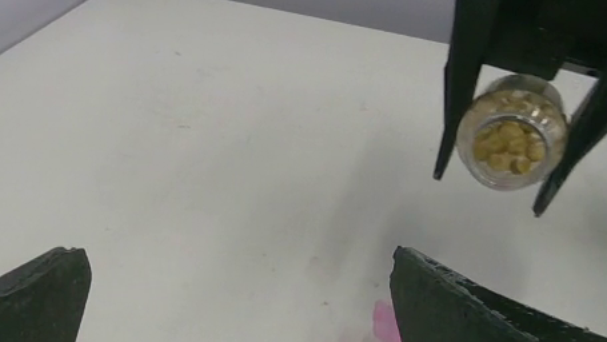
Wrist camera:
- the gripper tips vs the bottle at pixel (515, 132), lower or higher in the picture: Lower.
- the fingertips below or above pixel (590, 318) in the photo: Above.
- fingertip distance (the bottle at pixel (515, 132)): 16.4 cm.
